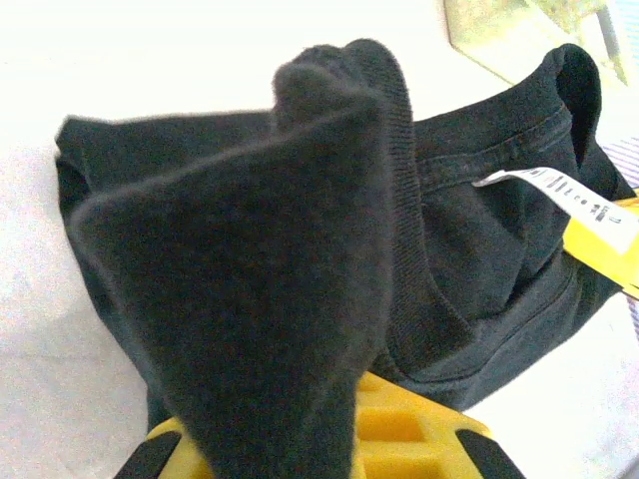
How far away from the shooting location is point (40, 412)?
15.5 cm

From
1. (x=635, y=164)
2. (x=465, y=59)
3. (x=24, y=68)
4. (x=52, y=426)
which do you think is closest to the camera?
(x=52, y=426)

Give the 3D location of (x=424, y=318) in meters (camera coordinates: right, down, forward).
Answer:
(0.028, 0.020, 0.099)

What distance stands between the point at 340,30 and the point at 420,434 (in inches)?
13.10

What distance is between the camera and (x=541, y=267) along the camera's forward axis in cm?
16.1

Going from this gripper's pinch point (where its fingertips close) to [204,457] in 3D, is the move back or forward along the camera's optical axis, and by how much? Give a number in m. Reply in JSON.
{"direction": "back", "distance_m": 0.037}

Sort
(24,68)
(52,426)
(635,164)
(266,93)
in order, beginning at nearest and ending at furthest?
(52,426), (24,68), (266,93), (635,164)

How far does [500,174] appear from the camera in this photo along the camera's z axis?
0.465 feet

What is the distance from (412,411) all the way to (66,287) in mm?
162

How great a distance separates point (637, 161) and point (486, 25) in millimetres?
411

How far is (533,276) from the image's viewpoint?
159 mm

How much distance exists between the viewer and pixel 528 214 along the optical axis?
0.148m

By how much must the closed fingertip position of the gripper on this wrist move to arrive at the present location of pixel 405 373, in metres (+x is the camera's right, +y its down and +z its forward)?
(0.022, -0.003, 0.003)

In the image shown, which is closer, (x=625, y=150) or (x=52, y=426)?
(x=52, y=426)

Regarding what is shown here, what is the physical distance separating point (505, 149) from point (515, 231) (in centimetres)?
3.0

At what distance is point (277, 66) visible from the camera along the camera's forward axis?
0.273m

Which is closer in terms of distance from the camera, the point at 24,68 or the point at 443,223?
the point at 443,223

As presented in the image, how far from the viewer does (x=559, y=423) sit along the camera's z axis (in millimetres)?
384

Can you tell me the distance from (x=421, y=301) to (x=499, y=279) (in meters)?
0.056

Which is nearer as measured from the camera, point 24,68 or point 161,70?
point 24,68

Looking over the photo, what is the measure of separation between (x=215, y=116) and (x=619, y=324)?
1.965 ft

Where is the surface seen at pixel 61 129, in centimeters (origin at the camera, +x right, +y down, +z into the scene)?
(-11.6, -5.1, 17.8)

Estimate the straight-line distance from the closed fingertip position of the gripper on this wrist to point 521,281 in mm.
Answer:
105

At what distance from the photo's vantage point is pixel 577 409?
0.411 meters

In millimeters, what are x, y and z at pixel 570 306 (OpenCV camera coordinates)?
(127, 33, 191)

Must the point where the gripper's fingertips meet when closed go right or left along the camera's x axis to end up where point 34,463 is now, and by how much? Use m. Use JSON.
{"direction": "left", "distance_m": 0.109}

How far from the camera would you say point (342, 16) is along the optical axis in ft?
1.085
